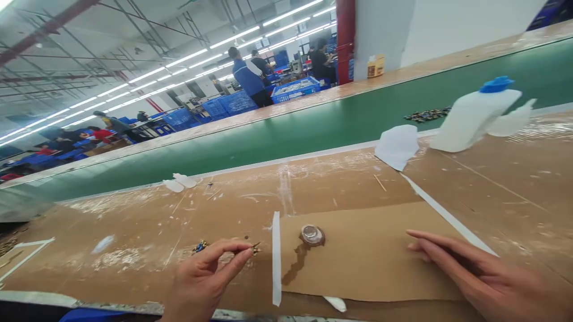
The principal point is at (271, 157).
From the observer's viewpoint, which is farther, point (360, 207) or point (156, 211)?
point (156, 211)

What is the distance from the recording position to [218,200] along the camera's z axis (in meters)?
0.423

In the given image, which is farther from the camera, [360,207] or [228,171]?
[228,171]

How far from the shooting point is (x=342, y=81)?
2042mm

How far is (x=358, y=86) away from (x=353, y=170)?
1040 millimetres

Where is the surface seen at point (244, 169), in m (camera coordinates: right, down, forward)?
(-0.101, 0.061, 0.529)

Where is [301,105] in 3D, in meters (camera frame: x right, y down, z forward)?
(0.218, -0.492, 1.005)

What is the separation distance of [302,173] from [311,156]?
105 millimetres

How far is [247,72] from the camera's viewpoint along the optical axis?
2306mm

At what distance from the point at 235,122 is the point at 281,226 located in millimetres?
1137

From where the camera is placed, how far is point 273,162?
513mm

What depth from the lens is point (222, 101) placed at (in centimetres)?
322.5

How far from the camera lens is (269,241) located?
0.923 feet

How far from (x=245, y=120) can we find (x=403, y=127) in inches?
39.75

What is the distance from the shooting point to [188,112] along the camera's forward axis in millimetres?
4373

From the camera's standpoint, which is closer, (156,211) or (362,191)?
(362,191)

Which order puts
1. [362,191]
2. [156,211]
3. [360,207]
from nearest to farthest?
1. [360,207]
2. [362,191]
3. [156,211]

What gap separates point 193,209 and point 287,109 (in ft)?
3.152

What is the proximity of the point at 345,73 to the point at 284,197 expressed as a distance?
97.88 inches

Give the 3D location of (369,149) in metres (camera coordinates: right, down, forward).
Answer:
(0.287, -0.032, 0.410)

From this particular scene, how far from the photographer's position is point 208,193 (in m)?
0.468

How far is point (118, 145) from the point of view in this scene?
5565 mm

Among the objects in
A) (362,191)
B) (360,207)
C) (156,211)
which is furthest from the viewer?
(156,211)
